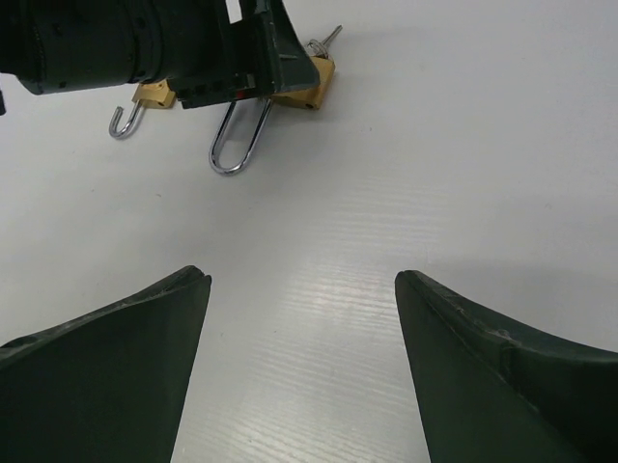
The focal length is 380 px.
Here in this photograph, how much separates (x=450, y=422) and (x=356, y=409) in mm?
172

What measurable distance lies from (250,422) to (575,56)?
374 mm

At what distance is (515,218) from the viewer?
0.265 meters

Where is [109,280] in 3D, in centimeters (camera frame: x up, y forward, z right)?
(-4.5, 34.7, -18.7)

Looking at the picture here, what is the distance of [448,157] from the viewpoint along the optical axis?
0.964 feet

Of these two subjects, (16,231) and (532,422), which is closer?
(532,422)

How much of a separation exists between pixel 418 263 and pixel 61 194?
380 mm

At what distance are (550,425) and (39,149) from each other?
544 millimetres

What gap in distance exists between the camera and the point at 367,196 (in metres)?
0.302

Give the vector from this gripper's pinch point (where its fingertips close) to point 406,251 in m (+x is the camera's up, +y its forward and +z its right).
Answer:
(0.004, 0.129, 0.073)

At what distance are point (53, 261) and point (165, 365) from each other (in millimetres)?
349

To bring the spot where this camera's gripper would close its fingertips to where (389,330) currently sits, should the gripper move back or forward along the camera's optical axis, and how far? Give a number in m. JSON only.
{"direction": "forward", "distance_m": 0.114}

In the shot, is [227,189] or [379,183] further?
[227,189]

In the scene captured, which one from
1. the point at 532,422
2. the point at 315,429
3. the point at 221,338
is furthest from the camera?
the point at 221,338

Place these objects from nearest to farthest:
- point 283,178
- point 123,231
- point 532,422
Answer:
1. point 532,422
2. point 283,178
3. point 123,231

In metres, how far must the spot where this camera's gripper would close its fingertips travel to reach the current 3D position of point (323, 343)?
0.139

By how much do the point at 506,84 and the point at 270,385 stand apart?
0.980 ft

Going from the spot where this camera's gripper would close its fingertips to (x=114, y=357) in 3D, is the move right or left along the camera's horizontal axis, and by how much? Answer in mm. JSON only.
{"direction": "left", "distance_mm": 38}

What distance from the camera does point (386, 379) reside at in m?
0.254

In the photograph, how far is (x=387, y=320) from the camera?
0.266m

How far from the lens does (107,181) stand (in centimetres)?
39.1

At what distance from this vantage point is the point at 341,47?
0.361 metres

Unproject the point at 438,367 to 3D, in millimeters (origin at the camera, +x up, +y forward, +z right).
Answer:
(-38, 104, 36)

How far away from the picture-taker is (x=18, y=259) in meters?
0.392

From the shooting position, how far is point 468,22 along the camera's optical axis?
1.091ft

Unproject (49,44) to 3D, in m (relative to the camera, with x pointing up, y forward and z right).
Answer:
(0.087, 0.172, -0.121)

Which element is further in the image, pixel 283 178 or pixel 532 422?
pixel 283 178
